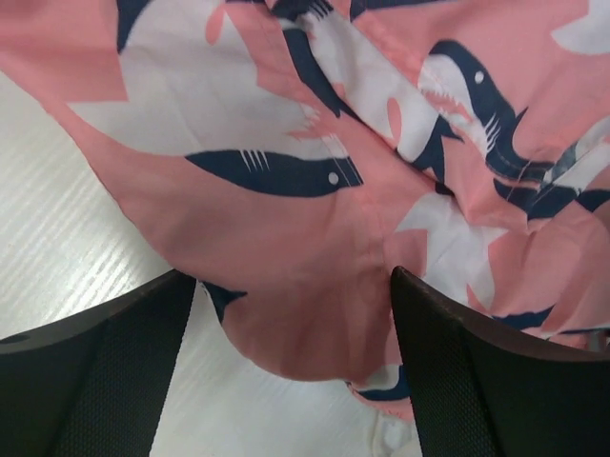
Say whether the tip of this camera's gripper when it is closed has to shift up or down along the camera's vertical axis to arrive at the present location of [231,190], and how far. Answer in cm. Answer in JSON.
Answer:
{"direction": "up", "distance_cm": 3.1}

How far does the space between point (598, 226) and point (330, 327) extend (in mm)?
142

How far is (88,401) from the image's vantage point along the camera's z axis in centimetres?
7.9

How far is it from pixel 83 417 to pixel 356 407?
6.33 inches

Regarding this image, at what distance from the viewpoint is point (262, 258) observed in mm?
131

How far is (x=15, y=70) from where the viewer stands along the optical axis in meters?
0.107

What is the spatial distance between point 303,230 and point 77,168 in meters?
0.102

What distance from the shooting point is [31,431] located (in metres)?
0.066

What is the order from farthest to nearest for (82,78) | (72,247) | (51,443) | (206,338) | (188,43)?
(206,338)
(72,247)
(188,43)
(82,78)
(51,443)

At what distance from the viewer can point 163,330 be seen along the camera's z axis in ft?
0.394

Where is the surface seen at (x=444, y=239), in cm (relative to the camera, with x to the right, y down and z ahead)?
(5.9, 0.3, 15.9)

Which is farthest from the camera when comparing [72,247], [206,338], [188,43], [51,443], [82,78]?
[206,338]

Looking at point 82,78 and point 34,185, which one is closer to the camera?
point 82,78

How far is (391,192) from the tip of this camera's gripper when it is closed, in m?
0.053

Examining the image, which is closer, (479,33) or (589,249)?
(479,33)

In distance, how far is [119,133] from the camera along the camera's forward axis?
115mm

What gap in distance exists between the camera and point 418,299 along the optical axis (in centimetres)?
11.5

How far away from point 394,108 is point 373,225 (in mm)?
53

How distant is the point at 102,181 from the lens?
0.384 ft

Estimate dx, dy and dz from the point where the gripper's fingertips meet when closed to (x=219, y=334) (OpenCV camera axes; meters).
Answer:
(-0.036, 0.033, 0.033)

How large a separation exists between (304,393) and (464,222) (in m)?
0.119

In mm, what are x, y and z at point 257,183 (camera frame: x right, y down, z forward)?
(-17, -17, 131)

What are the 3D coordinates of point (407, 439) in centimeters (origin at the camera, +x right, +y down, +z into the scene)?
(6.0, 12.2, 21.9)

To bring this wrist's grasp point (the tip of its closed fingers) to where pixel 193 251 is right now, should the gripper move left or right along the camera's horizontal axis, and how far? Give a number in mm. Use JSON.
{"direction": "left", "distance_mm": 32}

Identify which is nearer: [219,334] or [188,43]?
[188,43]

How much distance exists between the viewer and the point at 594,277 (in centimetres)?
17.5

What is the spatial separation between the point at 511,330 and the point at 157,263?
0.469 ft
